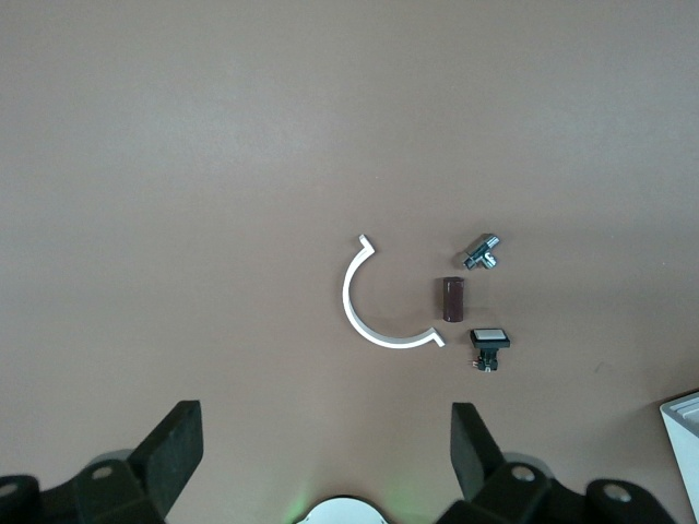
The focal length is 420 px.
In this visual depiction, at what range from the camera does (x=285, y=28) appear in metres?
0.554

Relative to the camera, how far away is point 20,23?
1.860 ft

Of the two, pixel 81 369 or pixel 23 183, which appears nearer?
pixel 23 183

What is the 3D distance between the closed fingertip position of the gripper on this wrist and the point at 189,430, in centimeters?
5.1

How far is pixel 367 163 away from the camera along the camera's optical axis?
23.10 inches

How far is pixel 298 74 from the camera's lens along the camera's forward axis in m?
0.566

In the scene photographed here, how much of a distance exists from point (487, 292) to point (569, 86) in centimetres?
29.6

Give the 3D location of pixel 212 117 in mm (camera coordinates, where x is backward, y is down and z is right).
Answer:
(-583, -207, -194)

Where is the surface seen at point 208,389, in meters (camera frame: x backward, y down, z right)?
(-0.672, 0.195, -0.231)

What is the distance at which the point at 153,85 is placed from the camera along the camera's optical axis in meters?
0.577

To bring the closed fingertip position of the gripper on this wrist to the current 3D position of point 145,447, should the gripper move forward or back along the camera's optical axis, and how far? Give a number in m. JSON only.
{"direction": "back", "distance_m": 0.046}

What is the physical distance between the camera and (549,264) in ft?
1.987

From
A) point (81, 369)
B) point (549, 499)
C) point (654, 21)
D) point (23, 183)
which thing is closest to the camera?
point (549, 499)

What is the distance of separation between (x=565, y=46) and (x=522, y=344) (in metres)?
0.413

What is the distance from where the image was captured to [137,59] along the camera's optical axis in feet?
1.872

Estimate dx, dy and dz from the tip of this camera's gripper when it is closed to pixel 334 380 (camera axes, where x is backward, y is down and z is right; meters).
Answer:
(-0.495, 0.115, -0.018)

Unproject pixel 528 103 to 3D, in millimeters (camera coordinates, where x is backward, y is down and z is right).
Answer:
(-560, -218, 233)

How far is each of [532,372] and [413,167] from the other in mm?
359

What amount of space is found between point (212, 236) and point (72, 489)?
542mm

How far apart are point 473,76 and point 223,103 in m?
0.339

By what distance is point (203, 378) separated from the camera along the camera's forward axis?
26.34 inches

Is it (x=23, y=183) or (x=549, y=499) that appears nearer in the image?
(x=549, y=499)

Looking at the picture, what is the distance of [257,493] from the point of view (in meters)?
0.711

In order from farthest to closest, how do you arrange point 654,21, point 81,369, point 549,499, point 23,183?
point 81,369 > point 23,183 > point 654,21 > point 549,499

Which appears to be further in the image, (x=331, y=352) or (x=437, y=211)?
(x=331, y=352)

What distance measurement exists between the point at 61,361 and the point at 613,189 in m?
0.872

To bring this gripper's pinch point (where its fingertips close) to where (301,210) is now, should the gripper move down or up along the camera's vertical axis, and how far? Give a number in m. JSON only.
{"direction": "up", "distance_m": 0.143}
